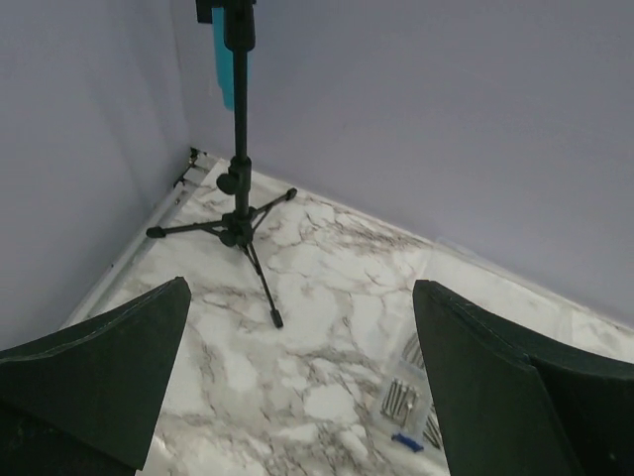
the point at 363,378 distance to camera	17 inches
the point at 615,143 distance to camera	14 inches
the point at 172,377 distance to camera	16 inches
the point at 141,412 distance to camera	4 inches
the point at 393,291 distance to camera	20 inches
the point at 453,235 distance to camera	21 inches
